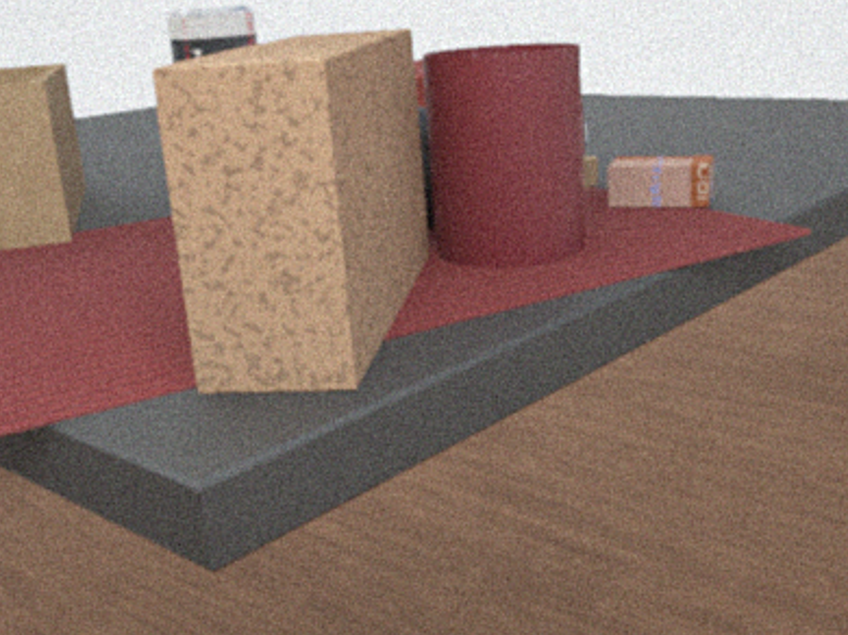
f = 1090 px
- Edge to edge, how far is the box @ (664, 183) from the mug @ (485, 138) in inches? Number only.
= 1.6
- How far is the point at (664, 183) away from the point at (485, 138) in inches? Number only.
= 6.1
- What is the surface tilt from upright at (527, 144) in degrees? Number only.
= 0
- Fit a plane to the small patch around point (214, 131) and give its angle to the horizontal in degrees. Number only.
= 90
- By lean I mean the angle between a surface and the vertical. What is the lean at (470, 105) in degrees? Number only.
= 0
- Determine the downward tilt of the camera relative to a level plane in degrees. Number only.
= 17
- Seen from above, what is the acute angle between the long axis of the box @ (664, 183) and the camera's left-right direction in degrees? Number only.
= 19
